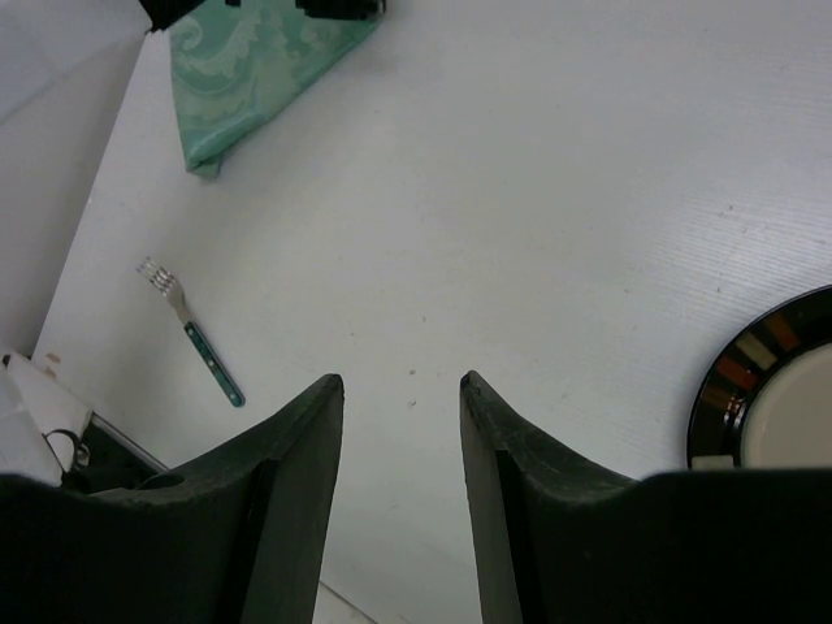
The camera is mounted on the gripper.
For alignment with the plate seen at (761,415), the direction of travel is right.
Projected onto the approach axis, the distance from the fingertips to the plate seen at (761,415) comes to 0.079 m.
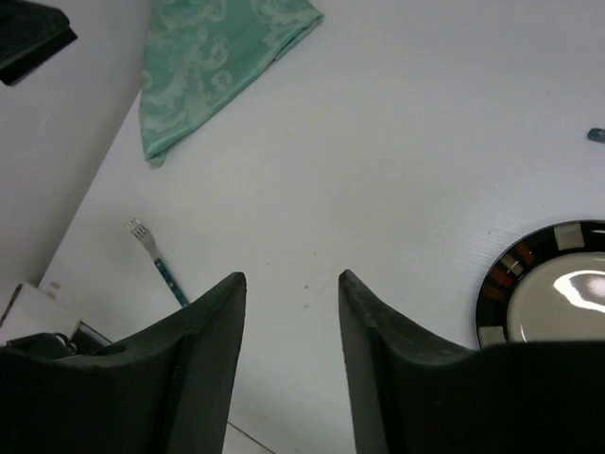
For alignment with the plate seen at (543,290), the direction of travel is right.
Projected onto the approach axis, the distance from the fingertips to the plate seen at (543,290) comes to 0.126 m.
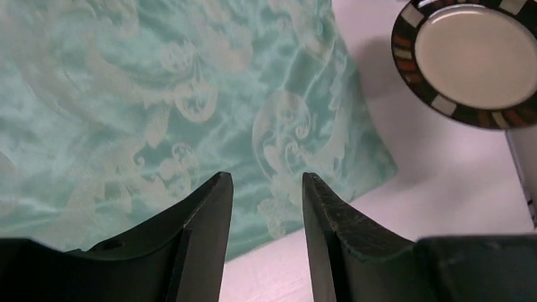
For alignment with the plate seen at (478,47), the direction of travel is right.
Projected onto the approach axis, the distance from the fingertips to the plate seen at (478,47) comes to 0.302 m.
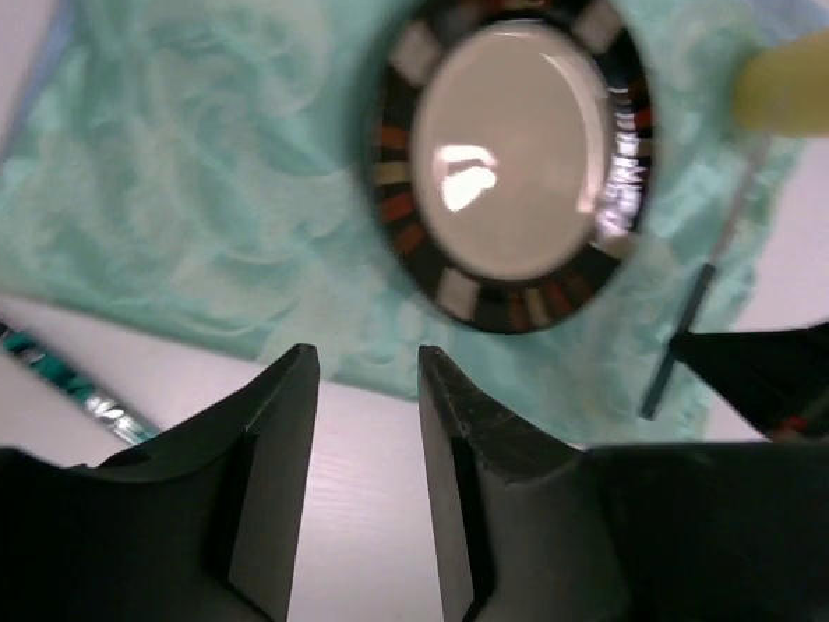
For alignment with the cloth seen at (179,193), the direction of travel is left.
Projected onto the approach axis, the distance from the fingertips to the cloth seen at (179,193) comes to 0.124 m.
